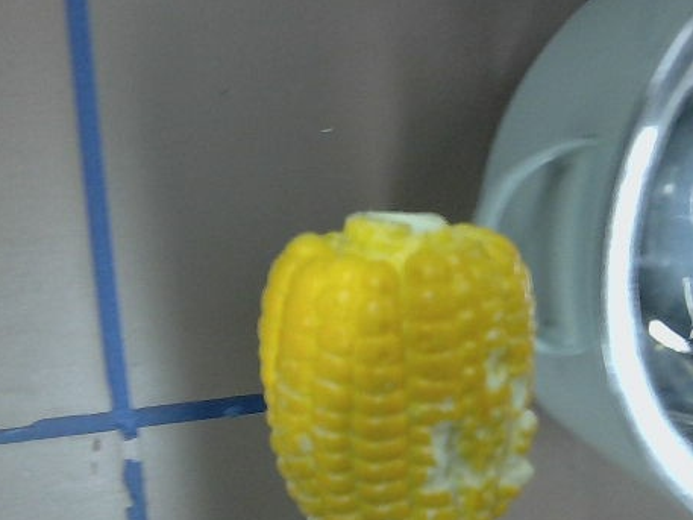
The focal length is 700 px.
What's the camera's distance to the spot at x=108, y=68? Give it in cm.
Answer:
32.0 cm
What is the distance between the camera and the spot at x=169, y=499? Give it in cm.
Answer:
35.1 cm
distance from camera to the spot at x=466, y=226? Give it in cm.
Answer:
12.7 cm
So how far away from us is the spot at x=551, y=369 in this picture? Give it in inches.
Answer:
10.8 in
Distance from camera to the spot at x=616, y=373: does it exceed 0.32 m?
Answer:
no
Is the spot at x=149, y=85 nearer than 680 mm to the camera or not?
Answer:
yes
